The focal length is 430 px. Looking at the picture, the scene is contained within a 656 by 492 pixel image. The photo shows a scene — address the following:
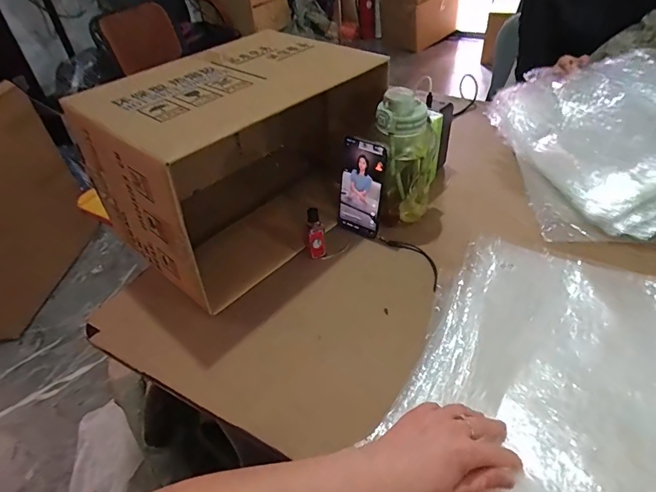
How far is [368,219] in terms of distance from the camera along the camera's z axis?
0.686 meters

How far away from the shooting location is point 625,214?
65.5 cm

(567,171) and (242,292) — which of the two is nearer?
(242,292)

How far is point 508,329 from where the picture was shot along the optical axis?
20.45 inches

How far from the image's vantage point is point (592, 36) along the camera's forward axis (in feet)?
3.508

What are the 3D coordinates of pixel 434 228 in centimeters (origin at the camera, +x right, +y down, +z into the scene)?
(17.7, -3.0, 70.9)

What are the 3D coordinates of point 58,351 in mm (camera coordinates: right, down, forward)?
(-951, 373, 1503)

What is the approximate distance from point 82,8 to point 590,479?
2225 millimetres

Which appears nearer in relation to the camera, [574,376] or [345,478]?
[345,478]

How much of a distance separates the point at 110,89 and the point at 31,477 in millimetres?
1131

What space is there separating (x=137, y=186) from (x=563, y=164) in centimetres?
69.5

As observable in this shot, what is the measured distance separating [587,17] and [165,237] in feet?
3.706

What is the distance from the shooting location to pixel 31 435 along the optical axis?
1273 millimetres

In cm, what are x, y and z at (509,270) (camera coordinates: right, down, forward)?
(24.1, 3.3, 56.6)

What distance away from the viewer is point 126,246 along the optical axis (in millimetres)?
1804

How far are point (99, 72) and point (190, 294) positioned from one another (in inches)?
54.24

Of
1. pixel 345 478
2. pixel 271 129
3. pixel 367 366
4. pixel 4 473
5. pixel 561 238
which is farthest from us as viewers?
pixel 4 473

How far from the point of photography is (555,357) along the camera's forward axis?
0.493m

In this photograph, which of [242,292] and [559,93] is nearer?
[242,292]

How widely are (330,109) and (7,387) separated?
1428 millimetres

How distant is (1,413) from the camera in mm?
1340

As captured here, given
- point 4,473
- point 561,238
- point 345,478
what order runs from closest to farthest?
point 345,478 < point 561,238 < point 4,473

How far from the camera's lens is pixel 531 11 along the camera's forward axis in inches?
42.94
